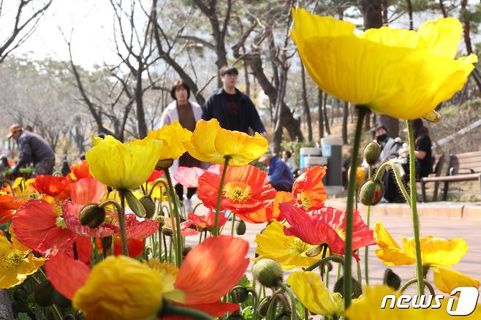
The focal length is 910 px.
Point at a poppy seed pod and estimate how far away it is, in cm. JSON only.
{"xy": [267, 272], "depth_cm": 63.9}
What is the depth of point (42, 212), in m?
0.768
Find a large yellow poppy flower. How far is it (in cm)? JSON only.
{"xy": [383, 63], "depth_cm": 46.2}
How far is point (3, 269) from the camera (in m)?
0.782
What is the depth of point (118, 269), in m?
0.416
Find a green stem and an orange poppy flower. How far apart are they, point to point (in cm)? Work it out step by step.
Green stem: pixel (351, 205), depth ≈ 46.3 cm
Orange poppy flower: pixel (187, 279), depth ≈ 47.1 cm
Offset in the image plane ≈ 9.2 cm
Depth offset = 47.1 − 46.3 = 0.8 cm
Total distance = √(offset in the image plane² + depth offset²) = √(9.2² + 0.8²) = 9.2 cm
